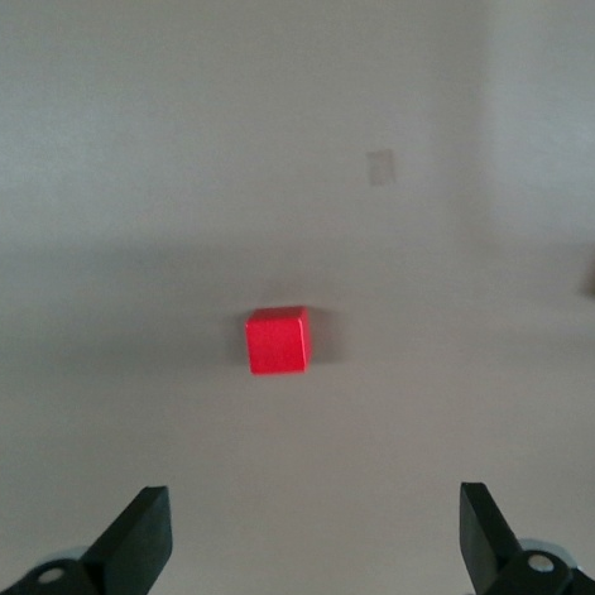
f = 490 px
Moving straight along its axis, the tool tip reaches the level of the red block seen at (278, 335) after 26 cm.
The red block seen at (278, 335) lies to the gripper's left.
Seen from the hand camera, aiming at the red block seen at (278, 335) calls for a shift up.
